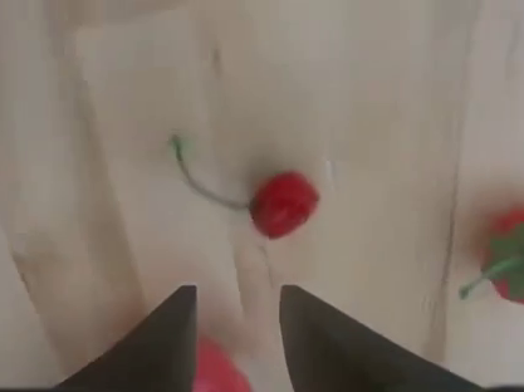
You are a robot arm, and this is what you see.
fingertips to the stemmed cherry located at (284, 204) along approach axis	4 cm
the stemmed cherry located at (284, 204) sideways distance from gripper	Right: 2 cm
TCP vertical move in camera frame for the stemmed cherry located at (284, 204)	Up
